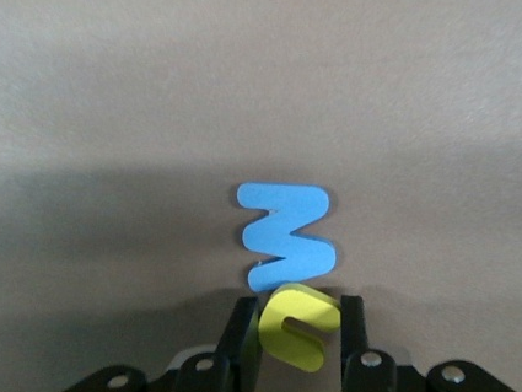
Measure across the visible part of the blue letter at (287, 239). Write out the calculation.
True size ≈ 3.5 cm
Edge pixels: (281, 183), (293, 281)
Size in the image = √((293 - 281)² + (281 - 183)²) = 99 px
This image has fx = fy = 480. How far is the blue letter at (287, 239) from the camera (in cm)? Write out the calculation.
Distance = focal length · true size / size in the image = 480 · 3.5 / 99 = 17.0 cm
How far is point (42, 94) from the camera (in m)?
0.178
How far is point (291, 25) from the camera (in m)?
0.173
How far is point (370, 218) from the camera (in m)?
0.173
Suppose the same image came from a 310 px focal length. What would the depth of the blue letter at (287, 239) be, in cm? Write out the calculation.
Distance = focal length · true size / size in the image = 310 · 3.5 / 99 = 11.0 cm
